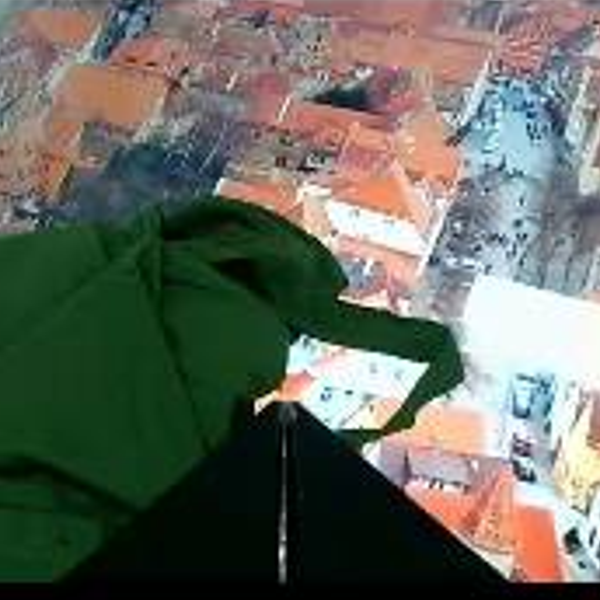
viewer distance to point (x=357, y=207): 56.9cm
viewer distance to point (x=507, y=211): 54.6cm
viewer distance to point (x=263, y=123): 61.6cm
